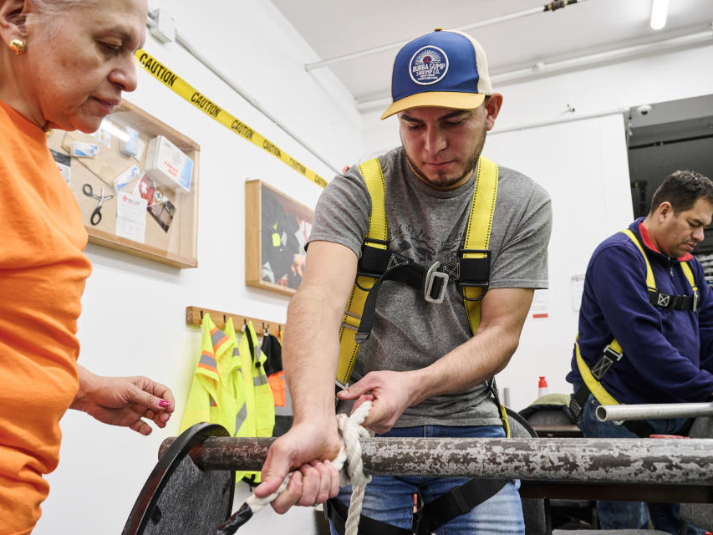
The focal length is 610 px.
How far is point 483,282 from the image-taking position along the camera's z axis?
1.40m

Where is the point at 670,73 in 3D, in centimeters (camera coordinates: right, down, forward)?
(266, -164, 518)

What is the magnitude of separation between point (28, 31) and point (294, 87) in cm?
402

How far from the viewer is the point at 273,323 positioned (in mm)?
3941

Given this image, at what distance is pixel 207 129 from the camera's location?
141 inches

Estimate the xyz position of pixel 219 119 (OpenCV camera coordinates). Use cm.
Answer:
(-84, -91, 371)

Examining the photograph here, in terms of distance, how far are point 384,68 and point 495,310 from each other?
4608mm

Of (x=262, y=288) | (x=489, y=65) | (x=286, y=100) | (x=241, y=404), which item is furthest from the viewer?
(x=489, y=65)

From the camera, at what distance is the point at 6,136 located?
87 cm

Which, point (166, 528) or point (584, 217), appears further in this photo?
point (584, 217)

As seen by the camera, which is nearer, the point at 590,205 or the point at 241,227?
the point at 241,227

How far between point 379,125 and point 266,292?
2787mm

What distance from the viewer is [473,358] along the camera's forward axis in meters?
1.25

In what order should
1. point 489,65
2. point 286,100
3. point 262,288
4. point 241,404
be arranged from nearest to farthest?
point 241,404 → point 262,288 → point 286,100 → point 489,65

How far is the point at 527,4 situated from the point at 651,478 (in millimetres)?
4573

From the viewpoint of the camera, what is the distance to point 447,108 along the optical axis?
1.37 metres

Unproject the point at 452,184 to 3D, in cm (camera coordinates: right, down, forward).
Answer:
(23, -20, 144)

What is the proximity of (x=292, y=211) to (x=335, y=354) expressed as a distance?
10.7 ft

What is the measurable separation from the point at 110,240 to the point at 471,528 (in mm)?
1970

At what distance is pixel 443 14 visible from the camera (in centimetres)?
476

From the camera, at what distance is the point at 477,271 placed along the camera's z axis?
139 cm

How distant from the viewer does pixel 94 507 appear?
2.50 meters

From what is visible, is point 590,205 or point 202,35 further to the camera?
point 590,205
